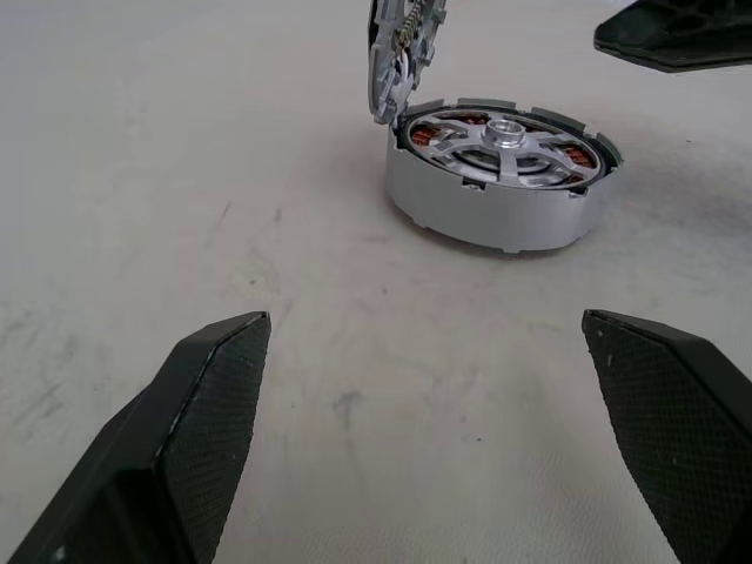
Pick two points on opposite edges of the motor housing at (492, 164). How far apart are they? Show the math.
Real span ≈ 10.6 cm
Edges: (368, 59), (578, 237)
Apparent span = √((578 - 368)² + (237 - 59)²) = 275 px
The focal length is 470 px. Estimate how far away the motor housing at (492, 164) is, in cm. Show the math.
Distance from the camera = focal length × real span / apparent span = 470 × 10.6 / 275 = 18.1 cm
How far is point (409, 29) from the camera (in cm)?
18.5
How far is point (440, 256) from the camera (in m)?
0.17
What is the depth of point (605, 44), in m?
0.18
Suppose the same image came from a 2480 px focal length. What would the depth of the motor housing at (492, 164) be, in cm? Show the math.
Distance from the camera = focal length × real span / apparent span = 2480 × 10.6 / 275 = 95.6 cm
